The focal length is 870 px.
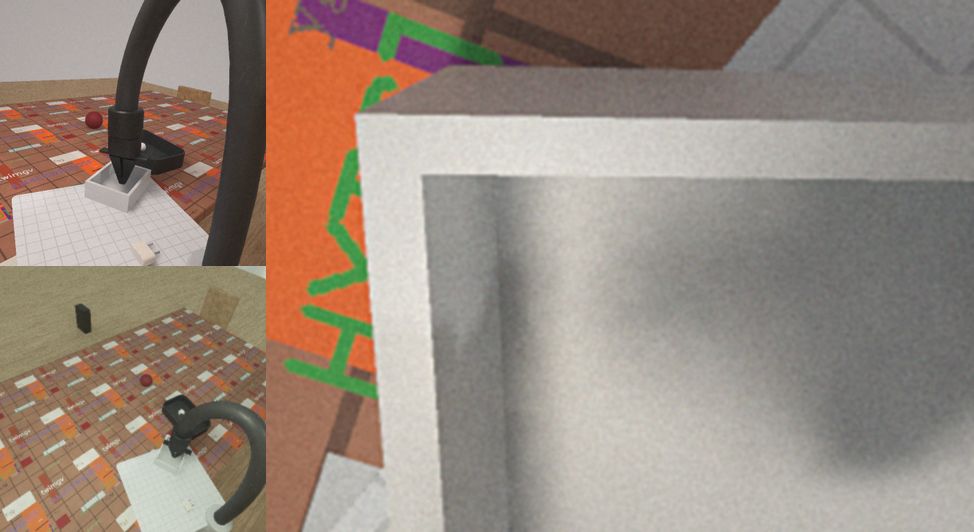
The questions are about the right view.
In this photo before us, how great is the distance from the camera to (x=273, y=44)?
135 millimetres

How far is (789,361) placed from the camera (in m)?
0.145

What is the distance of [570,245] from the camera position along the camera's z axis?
0.459ft

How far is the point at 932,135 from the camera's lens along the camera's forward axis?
0.093 m

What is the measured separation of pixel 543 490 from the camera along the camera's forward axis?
0.156 metres
